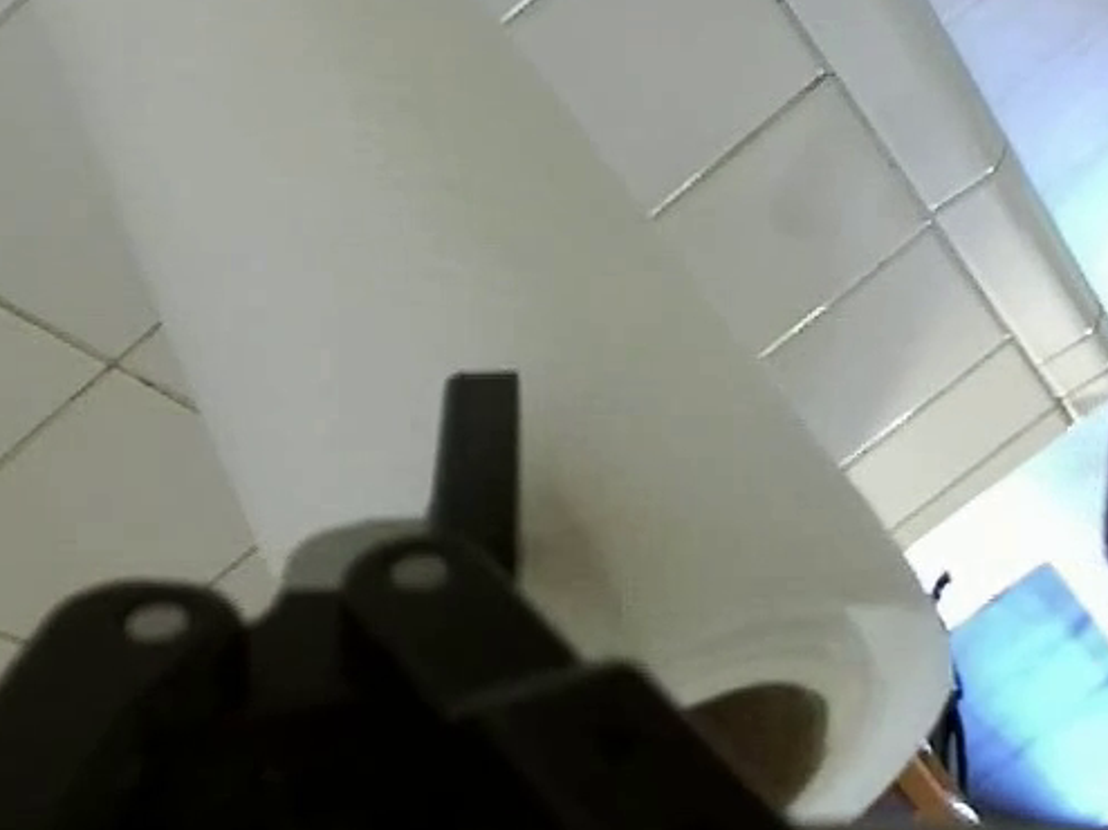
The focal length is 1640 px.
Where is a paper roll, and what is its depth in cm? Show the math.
Position in the image: (384, 223)
Edge pixels: (191, 385), (558, 105)
Size in pixels = √((558 - 191)² + (385 - 105)²) = 462 px
True size ≈ 6.1 cm
Depth = focal length × true size / size in pixels = 1640 × 6.1 / 462 = 21.7 cm
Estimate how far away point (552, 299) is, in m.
0.19
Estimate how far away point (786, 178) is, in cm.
56.5
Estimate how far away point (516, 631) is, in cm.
11.5
